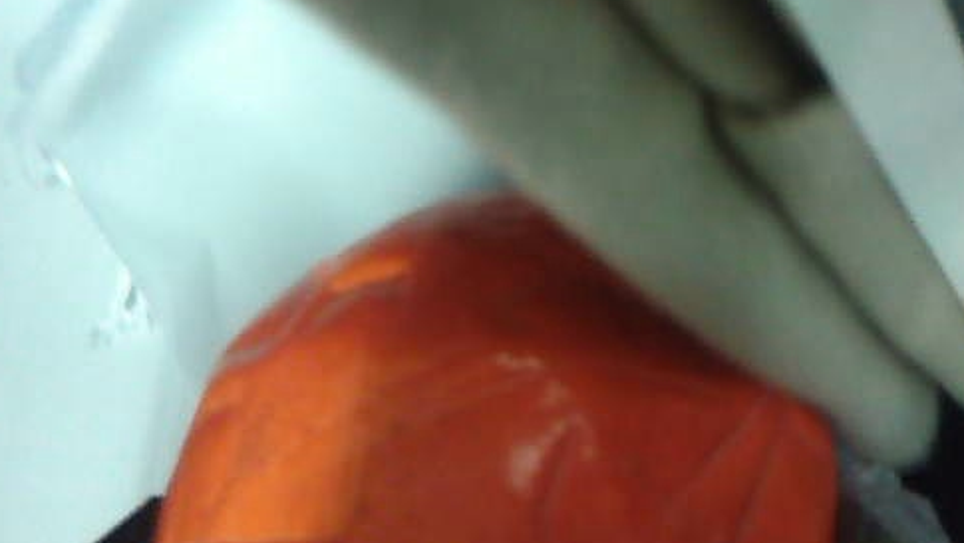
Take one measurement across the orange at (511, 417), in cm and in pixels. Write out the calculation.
Physical span ≈ 6.0 cm
Opposite edges: (195, 417), (821, 417)
Span in the image = 821 - 195 = 626 px
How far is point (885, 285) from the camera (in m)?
0.084
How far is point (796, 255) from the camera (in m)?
0.078
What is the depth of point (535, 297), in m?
0.083
